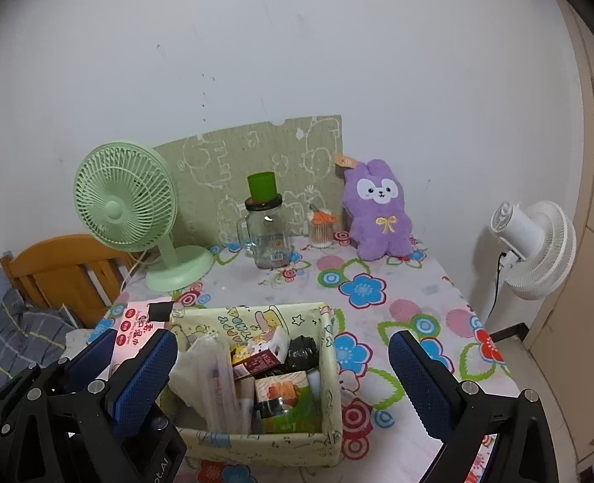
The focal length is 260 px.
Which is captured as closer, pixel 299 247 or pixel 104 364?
pixel 104 364

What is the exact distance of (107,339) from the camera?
0.385 ft

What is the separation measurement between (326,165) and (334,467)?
556 mm

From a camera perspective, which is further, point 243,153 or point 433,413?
point 243,153

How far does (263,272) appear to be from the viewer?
1.659ft

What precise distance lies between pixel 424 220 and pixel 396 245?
0.725ft

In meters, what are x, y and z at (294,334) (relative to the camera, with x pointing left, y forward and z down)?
(0.002, 0.278, 0.106)

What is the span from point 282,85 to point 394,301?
1.576ft

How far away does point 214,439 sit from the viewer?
141mm

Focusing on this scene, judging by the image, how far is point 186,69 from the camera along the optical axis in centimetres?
44.1

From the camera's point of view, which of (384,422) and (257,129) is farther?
(257,129)

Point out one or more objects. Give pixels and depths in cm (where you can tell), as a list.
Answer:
- green desk fan (126, 207): 35.0 cm
- glass mug (267, 241)
- wooden headboard (60, 270)
- purple plush bunny (380, 212): 48.7 cm
- pale yellow fabric box (328, 394): 17.8 cm
- cotton swab pot (321, 232): 55.1 cm

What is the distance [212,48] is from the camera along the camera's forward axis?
0.423 meters

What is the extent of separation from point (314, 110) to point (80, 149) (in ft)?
2.072

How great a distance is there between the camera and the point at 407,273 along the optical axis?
1.480ft

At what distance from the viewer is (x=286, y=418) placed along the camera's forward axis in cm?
19.9

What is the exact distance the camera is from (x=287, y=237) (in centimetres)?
50.3

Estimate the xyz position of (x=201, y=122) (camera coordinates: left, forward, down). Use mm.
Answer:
(209, 506, -273)
